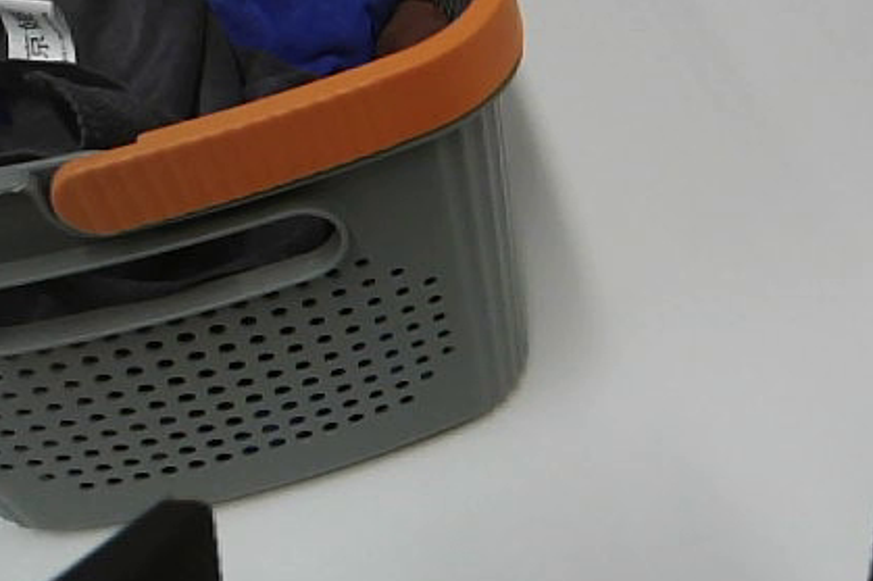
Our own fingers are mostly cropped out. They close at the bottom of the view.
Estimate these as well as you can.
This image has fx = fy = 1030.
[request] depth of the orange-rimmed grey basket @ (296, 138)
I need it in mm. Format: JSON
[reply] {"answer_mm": 285}
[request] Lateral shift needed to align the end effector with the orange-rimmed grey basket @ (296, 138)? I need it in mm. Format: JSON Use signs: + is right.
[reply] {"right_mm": -65}
